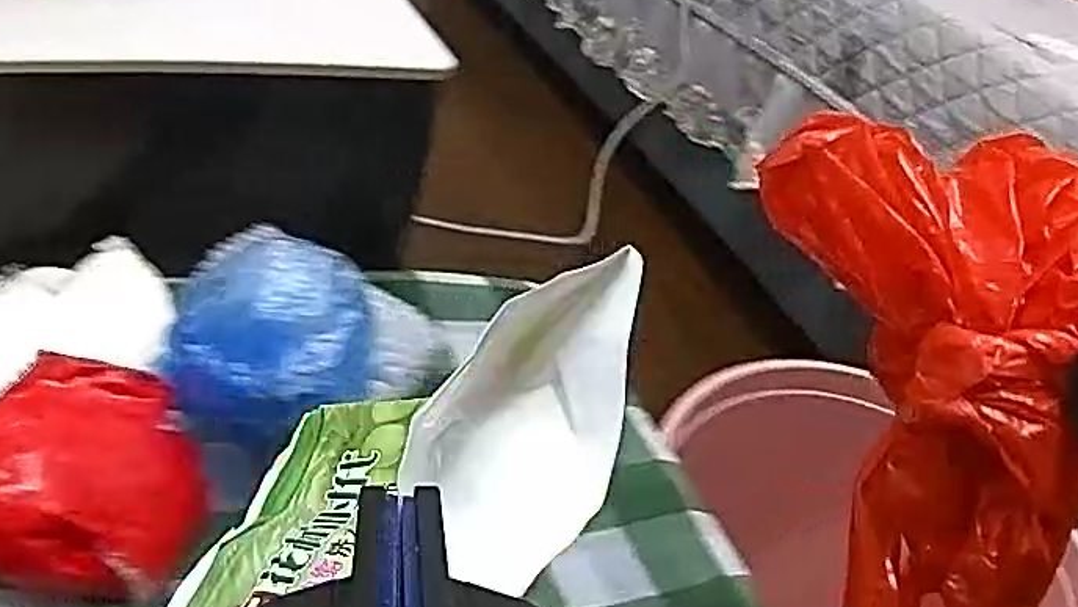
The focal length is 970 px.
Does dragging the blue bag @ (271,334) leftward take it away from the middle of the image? yes
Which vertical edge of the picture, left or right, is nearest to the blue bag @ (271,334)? left
